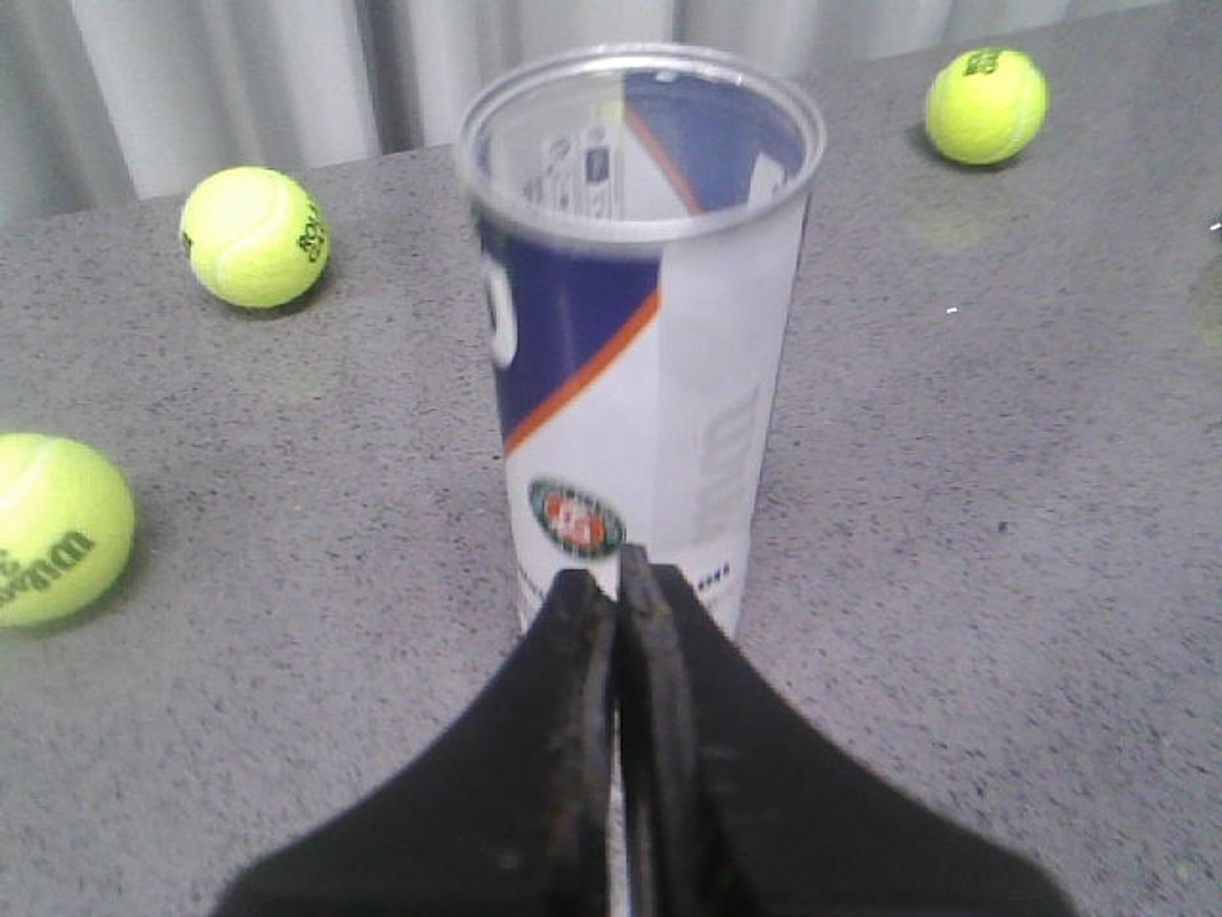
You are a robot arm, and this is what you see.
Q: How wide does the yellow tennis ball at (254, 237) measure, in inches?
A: 2.5 inches
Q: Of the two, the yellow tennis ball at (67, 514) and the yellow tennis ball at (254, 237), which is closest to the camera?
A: the yellow tennis ball at (67, 514)
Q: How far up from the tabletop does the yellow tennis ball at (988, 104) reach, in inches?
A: 2.3 inches
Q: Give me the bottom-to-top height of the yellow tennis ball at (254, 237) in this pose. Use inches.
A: 2.6 inches
